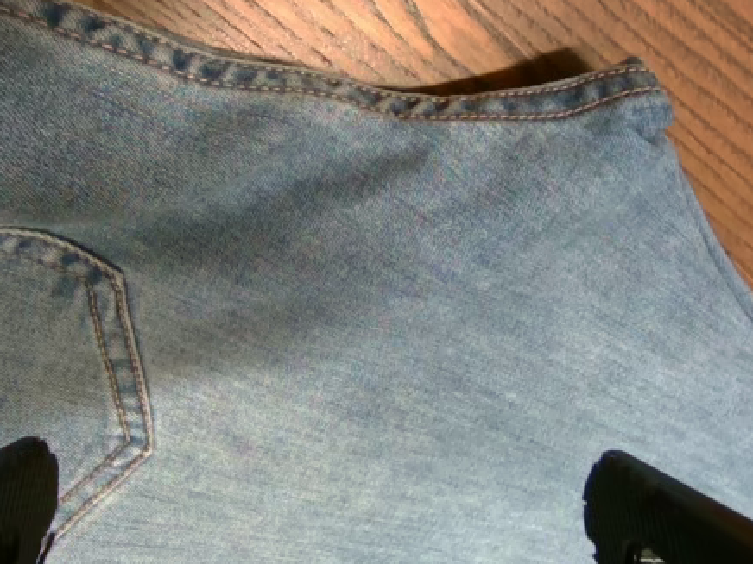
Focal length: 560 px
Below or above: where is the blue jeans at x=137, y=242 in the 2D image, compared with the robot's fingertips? above
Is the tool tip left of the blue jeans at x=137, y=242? no
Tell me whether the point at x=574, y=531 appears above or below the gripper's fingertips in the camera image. below
